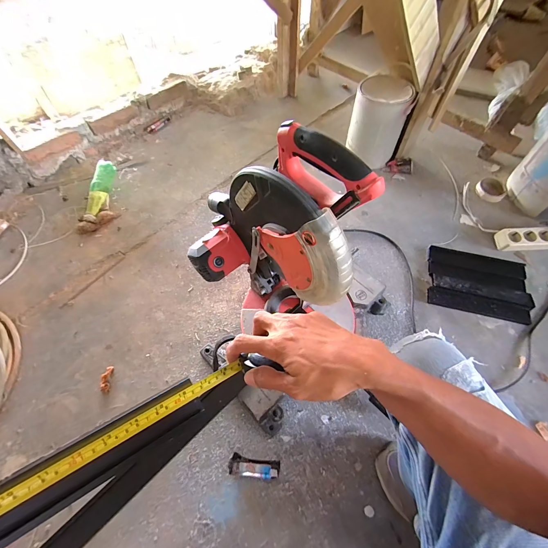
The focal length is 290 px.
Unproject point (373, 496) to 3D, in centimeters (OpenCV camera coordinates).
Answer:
(19.6, 43.8, 56.5)

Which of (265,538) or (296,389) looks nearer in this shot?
(296,389)

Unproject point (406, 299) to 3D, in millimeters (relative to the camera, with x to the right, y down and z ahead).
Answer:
(360, 70, 778)

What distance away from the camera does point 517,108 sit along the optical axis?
0.910 m

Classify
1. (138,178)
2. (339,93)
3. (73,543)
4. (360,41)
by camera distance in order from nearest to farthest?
(73,543) → (138,178) → (339,93) → (360,41)

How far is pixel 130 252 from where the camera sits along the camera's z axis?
85.7 cm

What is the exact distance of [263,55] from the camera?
132.1 centimetres

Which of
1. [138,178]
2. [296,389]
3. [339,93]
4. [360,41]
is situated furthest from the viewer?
[360,41]

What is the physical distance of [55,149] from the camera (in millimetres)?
984

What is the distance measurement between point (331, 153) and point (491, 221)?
771 mm

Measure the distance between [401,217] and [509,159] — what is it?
509mm

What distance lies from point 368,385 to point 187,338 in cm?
55.8

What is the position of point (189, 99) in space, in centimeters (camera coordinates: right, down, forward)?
(-34.8, -72.0, 118.7)

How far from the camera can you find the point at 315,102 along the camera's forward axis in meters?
1.240

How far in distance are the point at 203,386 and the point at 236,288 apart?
481mm

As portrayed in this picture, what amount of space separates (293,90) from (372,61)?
1.983 feet

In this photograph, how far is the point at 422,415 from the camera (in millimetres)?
269

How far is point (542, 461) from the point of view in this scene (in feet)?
0.833

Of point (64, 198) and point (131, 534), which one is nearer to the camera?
point (131, 534)

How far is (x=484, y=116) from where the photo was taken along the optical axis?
1154 mm

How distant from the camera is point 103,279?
0.815m

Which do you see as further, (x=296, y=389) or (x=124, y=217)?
(x=124, y=217)

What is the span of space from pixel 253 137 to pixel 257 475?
1.076 metres
